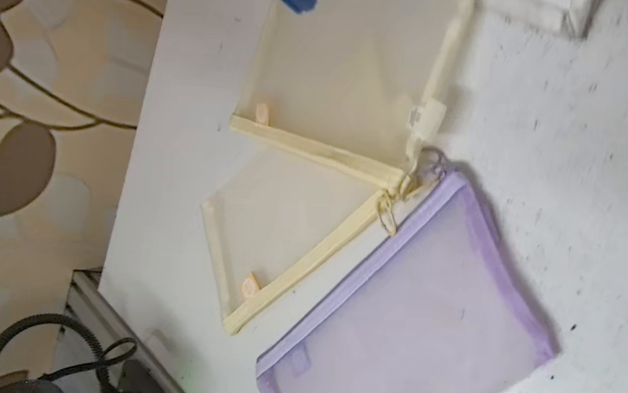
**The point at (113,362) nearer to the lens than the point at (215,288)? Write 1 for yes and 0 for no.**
0

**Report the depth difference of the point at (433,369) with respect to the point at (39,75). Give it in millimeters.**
Roughly -424 mm

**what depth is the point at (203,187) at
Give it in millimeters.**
Roughly 548 mm

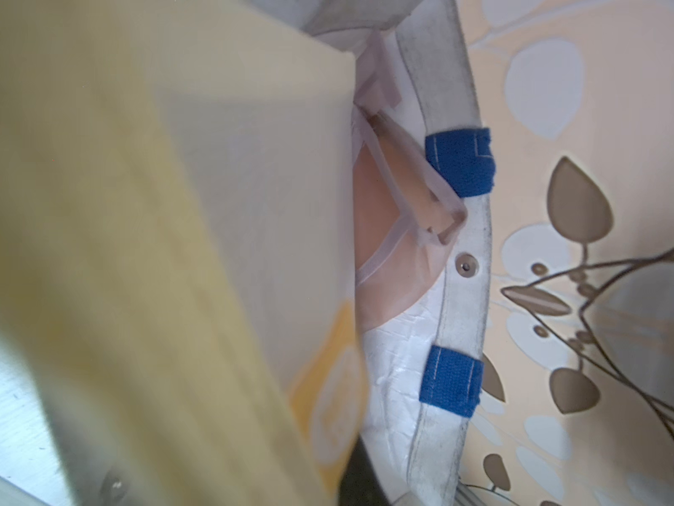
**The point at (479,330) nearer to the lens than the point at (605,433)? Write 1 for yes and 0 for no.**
1

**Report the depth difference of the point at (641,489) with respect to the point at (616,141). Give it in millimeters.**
Roughly 114 mm

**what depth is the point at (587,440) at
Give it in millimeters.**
Roughly 399 mm

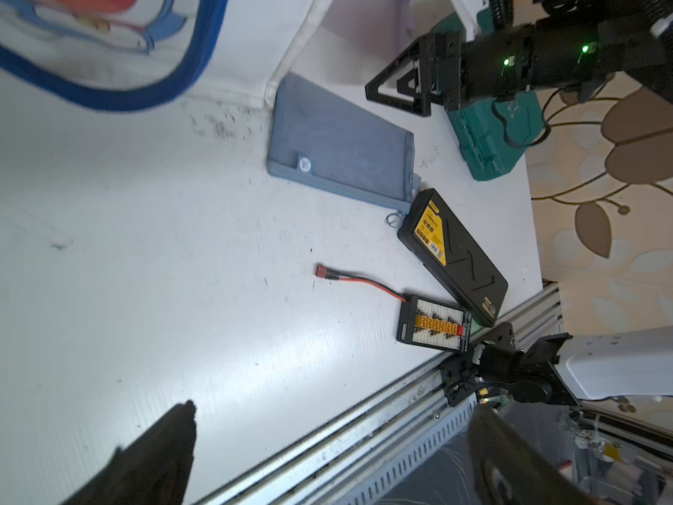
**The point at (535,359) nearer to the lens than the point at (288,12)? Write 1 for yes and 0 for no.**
0

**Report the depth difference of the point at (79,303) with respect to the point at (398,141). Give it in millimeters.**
Roughly -188 mm

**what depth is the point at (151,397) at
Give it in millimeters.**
Roughly 274 mm

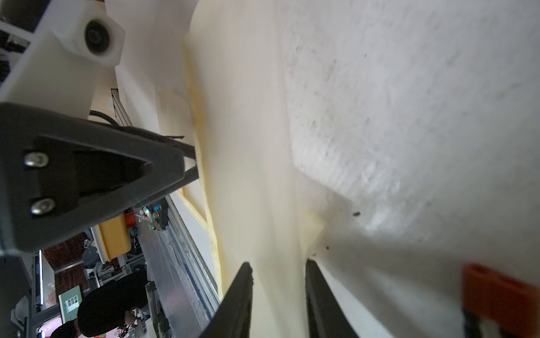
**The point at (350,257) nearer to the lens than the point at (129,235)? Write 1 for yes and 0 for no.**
1

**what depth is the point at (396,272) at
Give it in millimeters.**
Roughly 75 mm

